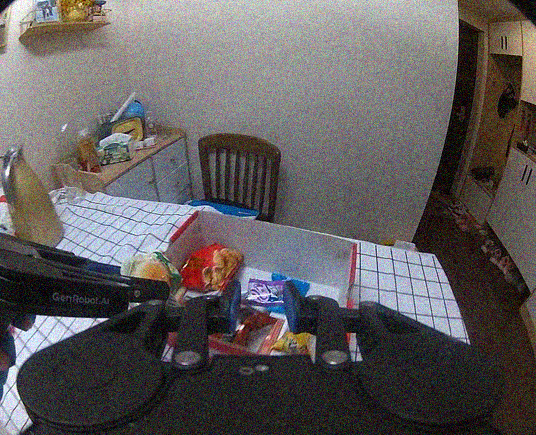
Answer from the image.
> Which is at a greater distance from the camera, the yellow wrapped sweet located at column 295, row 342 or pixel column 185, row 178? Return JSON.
{"value": "pixel column 185, row 178"}
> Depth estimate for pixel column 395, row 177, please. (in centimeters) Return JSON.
{"value_cm": 108.0}
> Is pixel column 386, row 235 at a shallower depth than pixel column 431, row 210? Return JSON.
{"value": true}
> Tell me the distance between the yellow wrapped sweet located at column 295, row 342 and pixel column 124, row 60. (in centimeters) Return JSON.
{"value_cm": 146.4}
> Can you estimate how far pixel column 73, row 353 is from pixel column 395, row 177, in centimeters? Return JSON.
{"value_cm": 128.0}
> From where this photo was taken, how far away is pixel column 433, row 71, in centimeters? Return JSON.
{"value_cm": 73.4}
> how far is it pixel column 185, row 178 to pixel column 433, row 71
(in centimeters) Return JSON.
{"value_cm": 135.9}
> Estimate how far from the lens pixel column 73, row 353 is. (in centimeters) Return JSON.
{"value_cm": 4.7}
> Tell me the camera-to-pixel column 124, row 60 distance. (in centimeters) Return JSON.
{"value_cm": 95.7}
